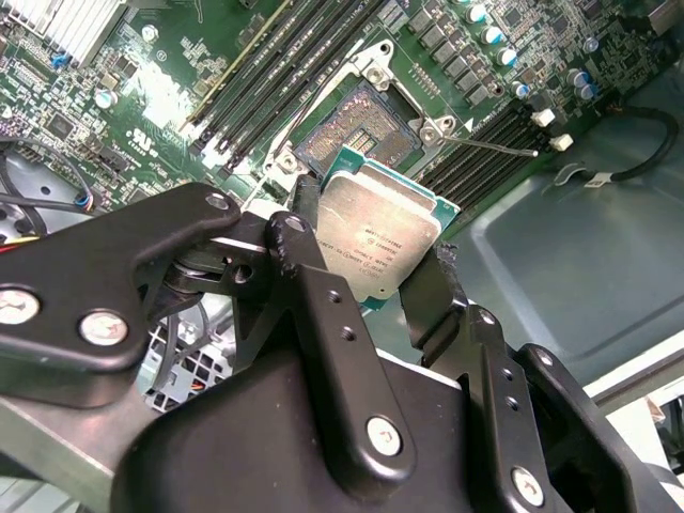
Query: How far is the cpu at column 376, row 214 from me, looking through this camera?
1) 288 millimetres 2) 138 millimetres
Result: 2
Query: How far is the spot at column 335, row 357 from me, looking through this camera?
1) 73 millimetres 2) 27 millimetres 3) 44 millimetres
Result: 1
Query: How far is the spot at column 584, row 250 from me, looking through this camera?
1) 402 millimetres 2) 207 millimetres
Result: 2
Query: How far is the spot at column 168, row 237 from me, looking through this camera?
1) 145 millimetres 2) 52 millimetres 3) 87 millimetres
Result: 3
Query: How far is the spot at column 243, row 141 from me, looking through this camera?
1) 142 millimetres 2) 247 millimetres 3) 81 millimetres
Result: 2
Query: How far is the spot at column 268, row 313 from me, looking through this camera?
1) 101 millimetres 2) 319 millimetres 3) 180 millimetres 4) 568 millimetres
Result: 1
